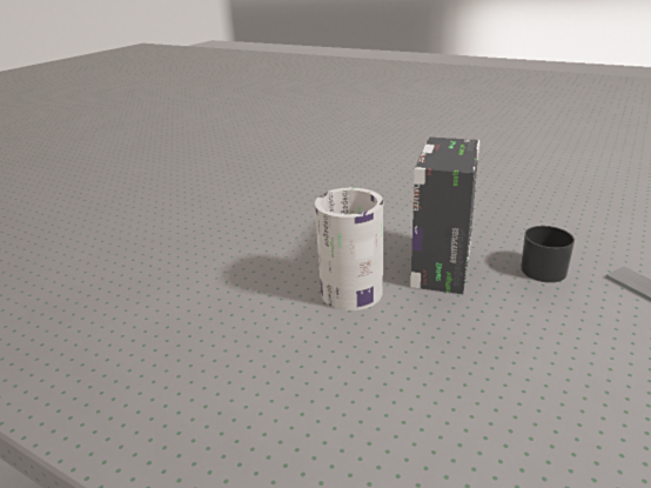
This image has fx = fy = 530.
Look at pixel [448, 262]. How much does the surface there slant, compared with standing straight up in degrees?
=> roughly 0°
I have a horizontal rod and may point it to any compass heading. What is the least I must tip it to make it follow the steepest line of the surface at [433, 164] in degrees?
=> roughly 2°
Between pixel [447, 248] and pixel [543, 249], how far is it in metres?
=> roughly 0.081 m
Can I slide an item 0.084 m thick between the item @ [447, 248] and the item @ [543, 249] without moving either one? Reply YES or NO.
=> NO
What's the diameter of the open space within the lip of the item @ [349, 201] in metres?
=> roughly 0.042 m
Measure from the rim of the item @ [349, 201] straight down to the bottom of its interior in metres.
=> roughly 0.076 m
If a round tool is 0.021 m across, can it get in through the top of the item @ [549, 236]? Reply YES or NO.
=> YES
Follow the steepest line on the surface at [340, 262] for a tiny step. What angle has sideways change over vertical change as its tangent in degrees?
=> roughly 0°
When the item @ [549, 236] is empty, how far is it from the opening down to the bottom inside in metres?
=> roughly 0.029 m
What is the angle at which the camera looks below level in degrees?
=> roughly 30°
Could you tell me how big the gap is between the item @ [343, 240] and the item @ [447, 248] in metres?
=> roughly 0.023 m
